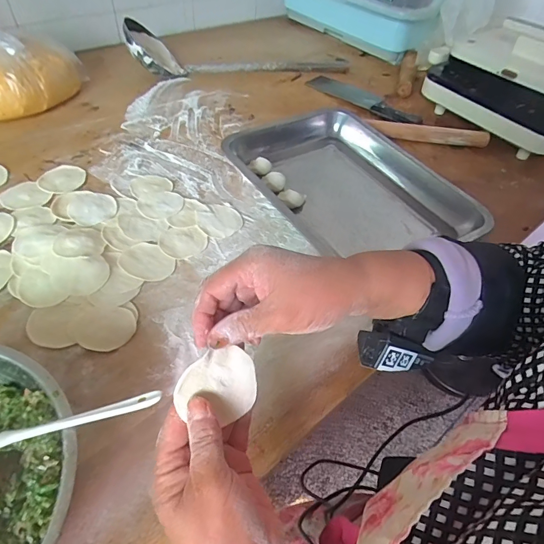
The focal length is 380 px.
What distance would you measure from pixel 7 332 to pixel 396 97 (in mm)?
823

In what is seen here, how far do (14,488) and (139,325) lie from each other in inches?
6.99

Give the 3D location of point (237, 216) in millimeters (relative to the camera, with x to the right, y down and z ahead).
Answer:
(-48, -78, 539)

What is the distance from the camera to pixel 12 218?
0.50 meters

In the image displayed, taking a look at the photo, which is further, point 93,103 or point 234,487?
point 93,103

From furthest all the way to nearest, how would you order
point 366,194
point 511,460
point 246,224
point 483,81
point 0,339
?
point 483,81 > point 366,194 > point 246,224 > point 0,339 > point 511,460

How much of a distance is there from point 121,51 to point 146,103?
0.23 m

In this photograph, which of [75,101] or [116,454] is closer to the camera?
[116,454]

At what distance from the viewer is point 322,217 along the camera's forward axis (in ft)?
1.85

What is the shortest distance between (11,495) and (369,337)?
0.920 ft

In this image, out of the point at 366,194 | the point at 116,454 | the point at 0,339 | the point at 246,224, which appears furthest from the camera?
the point at 366,194

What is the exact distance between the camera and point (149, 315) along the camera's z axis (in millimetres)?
423

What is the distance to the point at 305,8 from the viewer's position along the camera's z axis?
1062 millimetres

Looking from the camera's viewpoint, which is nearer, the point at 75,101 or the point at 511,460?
the point at 511,460

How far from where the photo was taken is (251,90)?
2.649 ft

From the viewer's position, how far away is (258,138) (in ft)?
2.09

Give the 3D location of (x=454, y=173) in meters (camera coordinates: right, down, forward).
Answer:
(0.309, -0.166, 0.651)

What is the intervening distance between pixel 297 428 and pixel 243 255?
0.18 m

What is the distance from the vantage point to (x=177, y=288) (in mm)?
450

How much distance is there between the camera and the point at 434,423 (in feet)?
3.77

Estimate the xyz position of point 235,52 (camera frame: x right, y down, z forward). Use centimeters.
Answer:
(-9.6, -57.8, 101.3)

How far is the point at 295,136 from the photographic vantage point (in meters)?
0.67

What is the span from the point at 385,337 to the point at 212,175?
0.40 metres
